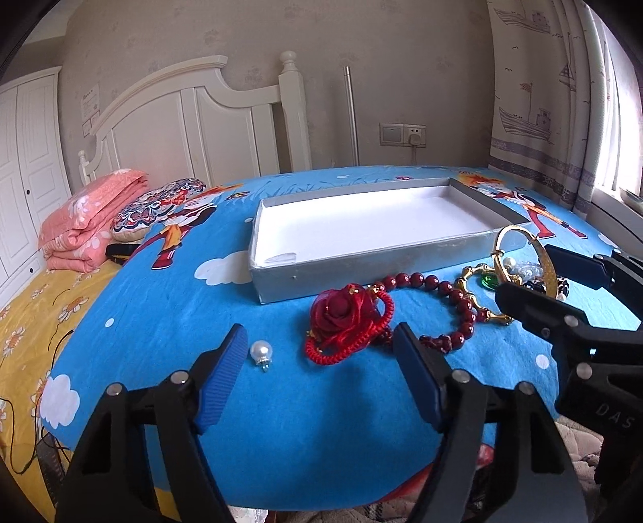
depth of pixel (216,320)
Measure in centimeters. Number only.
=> 17.8
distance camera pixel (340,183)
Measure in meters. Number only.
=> 0.450
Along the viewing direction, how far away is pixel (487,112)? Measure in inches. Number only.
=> 25.9
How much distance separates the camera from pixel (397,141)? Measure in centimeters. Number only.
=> 81.0
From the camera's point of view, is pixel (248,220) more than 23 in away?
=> nope
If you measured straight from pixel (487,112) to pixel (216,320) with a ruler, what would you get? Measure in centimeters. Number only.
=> 107.4
